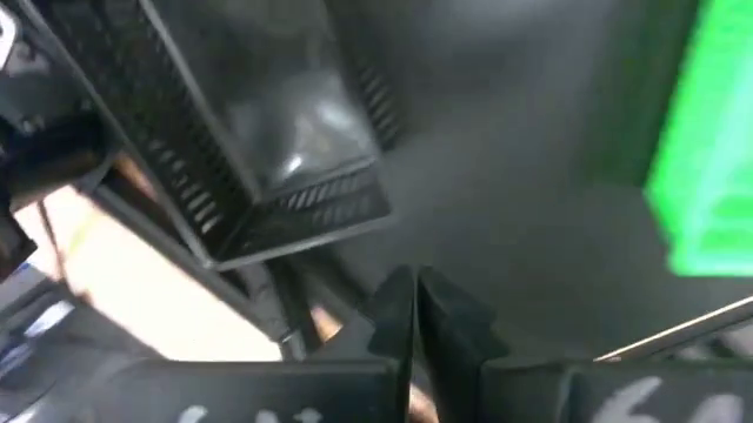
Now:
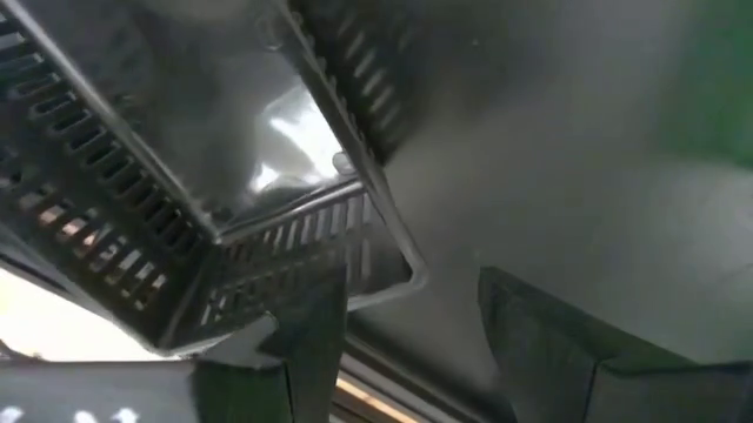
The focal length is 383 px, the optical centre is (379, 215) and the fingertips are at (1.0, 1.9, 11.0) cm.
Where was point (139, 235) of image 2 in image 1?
[209, 185]
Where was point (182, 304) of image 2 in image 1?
[230, 236]
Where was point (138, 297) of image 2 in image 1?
[204, 224]
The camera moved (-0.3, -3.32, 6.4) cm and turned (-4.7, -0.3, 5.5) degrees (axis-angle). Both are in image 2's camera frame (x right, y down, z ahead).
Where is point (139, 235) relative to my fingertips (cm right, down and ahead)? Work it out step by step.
Same point in image 1: (209, 185)
Lens distortion: small
Corrected for the turn = (209, 185) rotated by (4.7, 0.3, -5.5) degrees = (206, 170)
Parallax in x = 206 - 139 = 67 px
Pixels from centre = 206 - 379 = -173 px
Depth = (focal length × move right - pixels from centre × move ahead) / parallax = (383 × (-0.3) - (-173) × 6.4) / 67 = (-114.9 - (-1107.2)) / 67 = 992.3 / 67 = 14.8 cm
Right of the camera ≈ -9.4 cm
Down from the camera ≈ 0.8 cm
From the fingertips = (right, down, depth) - fingertips = (-9.4, 0.8, 14.8) - (1.0, 1.9, 11.0) = (-10.4, -1.1, 3.8) cm
Between the fingers? no
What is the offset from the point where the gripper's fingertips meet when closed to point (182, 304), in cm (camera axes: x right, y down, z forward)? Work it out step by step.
Same point in image 1: (230, 236)
Lens distortion: small
Corrected for the turn = (230, 236) rotated by (4.7, 0.3, -5.5) degrees = (234, 219)
Parallax in y = 219 - 304 = -85 px
Pixels from centre = 219 - 215 = 4 px
Depth = (focal length × move down - pixels from centre × move ahead) / parallax = (383 × (-3.32) - 4 × 6.4) / (-85) = (-1271.56 - 25.6) / (-85) = -1297.16 / (-85) = 15.3 cm
Right of the camera = (x - centre x) × depth / focal length = (182 - 379) × 15.3 / 383 = -7.9 cm
Down from the camera = (y - centre y) × depth / focal length = (304 - 215) × 15.3 / 383 = 3.6 cm
From the fingertips = (right, down, depth) - fingertips = (-7.9, 3.6, 15.3) - (1.0, 1.9, 11.0) = (-8.9, 1.7, 4.3) cm
Between the fingers? no
